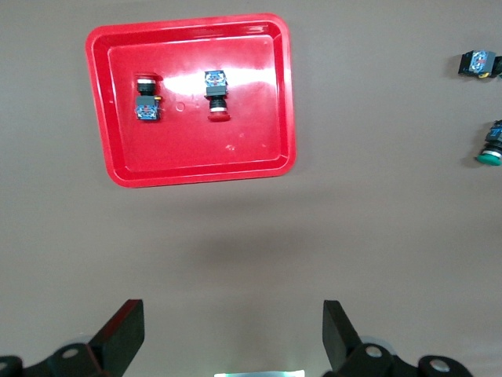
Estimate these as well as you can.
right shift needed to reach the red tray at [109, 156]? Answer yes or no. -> no
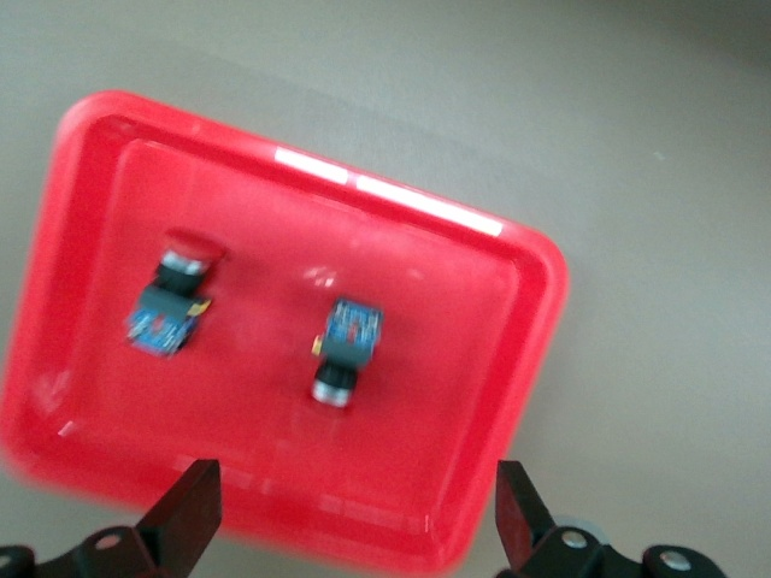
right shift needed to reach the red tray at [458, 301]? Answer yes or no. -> yes
